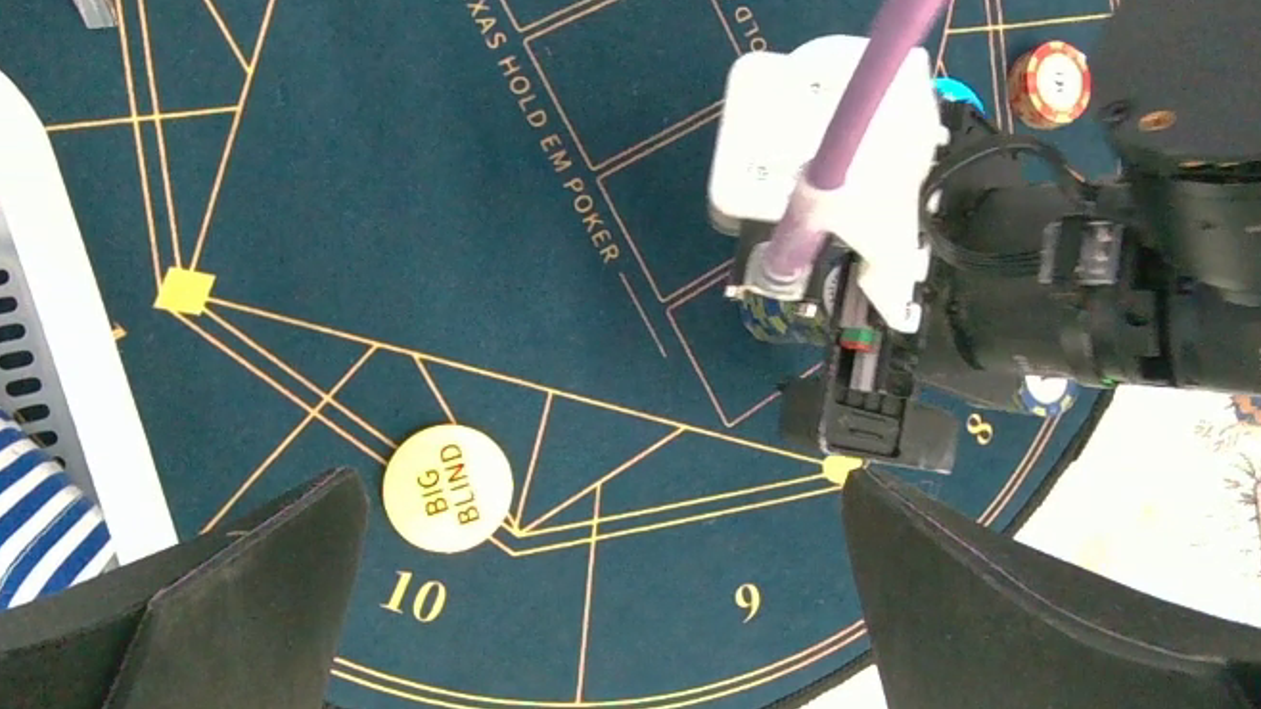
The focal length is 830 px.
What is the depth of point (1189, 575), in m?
0.463
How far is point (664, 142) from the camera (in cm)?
35.8
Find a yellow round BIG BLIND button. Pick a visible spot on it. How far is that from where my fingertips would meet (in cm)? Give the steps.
Where the fingertips would meet: pixel (606, 477), depth ≈ 14.9 cm
Yellow round BIG BLIND button: pixel (447, 487), depth ≈ 32.5 cm
Ahead = object depth - fingertip depth = 32.5 - 14.9 = 17.6 cm
Right of the fingertips ≈ -6.5 cm
Down from the fingertips ≈ 2.6 cm
Total distance = sqrt(ahead^2 + right^2 + down^2) = sqrt(17.6^2 + (-6.5)^2 + 2.6^2) = 18.9 cm
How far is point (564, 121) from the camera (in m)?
0.344
